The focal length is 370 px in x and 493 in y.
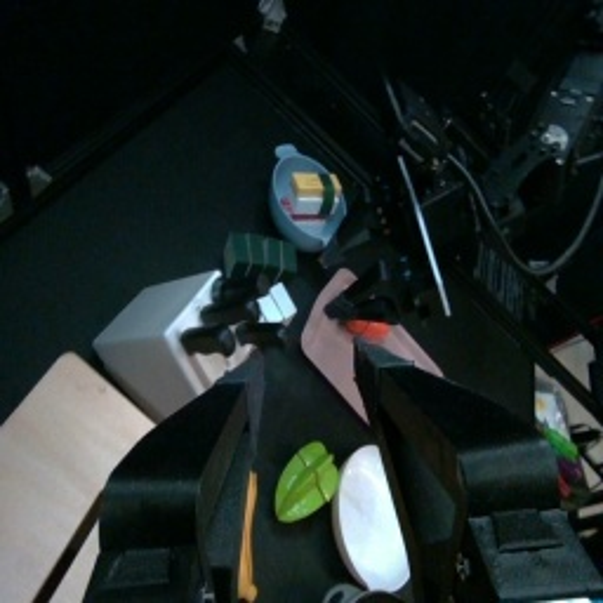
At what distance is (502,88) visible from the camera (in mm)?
561

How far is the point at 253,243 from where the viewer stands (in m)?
0.480

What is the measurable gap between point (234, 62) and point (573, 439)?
1.037m

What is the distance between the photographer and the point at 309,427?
454mm

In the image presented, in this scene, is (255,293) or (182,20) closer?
(255,293)

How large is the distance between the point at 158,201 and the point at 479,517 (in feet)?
1.580

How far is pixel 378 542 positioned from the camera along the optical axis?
0.414m

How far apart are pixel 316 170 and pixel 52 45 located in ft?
1.123

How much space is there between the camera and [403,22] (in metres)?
0.692

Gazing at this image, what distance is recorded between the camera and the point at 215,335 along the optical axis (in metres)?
0.246

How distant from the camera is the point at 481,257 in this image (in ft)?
2.534

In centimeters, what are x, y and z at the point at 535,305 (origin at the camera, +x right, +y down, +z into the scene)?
(50.9, 0.0, 79.6)

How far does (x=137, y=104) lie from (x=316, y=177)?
25.4 centimetres

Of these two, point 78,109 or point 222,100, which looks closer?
point 78,109

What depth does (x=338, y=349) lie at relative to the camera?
51.5 cm

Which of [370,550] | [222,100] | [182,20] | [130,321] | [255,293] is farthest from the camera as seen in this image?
[222,100]

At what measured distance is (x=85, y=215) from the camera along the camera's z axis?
42.8 centimetres

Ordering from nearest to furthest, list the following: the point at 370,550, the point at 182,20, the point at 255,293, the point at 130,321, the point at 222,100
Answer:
the point at 255,293, the point at 130,321, the point at 370,550, the point at 182,20, the point at 222,100

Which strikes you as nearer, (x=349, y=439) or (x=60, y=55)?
(x=60, y=55)

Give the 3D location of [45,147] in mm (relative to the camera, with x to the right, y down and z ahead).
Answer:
(-275, -127, 394)

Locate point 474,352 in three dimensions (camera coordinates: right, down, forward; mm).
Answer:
(302, 62, 642)

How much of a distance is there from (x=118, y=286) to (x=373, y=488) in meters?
0.342
